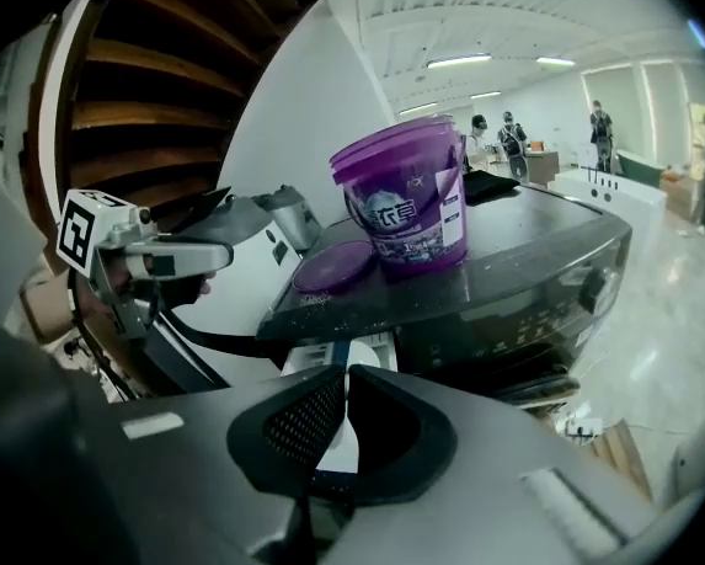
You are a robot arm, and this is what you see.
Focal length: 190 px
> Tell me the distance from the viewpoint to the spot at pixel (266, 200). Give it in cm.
97.7
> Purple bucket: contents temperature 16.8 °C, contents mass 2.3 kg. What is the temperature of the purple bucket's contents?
16.8 °C
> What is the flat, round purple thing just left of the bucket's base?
A lid
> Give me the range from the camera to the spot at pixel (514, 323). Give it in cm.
16.4
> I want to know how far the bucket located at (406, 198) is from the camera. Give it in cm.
17.1
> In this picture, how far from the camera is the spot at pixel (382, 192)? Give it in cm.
17.5
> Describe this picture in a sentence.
A gripper's black-tipped jaws face a purple bucket and its lid on top of a dark appliance, with a second gripper at the left and people standing in a bright room behind.
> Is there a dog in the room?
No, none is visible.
